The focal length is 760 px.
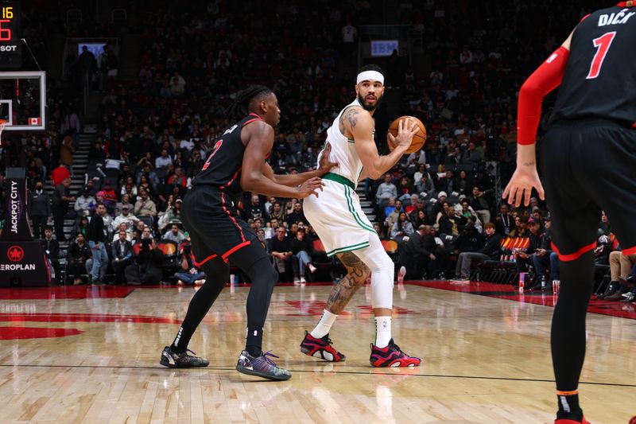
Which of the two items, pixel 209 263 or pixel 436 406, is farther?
pixel 209 263

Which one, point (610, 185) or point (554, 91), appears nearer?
point (610, 185)

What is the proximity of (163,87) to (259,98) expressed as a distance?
793 inches

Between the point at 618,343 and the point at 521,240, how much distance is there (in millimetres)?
8538

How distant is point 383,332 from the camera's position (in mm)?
4926

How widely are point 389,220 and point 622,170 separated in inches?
567

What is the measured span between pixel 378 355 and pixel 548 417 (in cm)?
167

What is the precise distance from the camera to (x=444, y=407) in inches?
138

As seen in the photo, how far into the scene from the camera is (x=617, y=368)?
4613mm

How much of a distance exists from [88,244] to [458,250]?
781 centimetres

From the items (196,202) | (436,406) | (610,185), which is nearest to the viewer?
(610,185)

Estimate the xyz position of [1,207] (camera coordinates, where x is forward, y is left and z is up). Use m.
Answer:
(17.16, 7.17, 0.11)

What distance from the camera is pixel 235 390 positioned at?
401 cm

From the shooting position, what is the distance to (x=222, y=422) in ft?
10.7

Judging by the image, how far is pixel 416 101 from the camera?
24.1 metres

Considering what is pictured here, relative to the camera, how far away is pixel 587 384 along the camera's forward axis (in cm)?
405

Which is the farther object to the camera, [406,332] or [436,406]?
[406,332]

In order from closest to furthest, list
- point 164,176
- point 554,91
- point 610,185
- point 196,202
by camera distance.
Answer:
point 610,185 < point 196,202 < point 164,176 < point 554,91

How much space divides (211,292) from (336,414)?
1620 mm

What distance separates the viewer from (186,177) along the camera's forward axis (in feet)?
62.0

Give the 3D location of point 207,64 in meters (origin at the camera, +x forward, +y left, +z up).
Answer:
(25.36, 3.72, 4.96)

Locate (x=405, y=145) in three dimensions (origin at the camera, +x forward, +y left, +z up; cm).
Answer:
(516, -59, 45)

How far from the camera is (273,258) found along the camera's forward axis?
15.6 meters
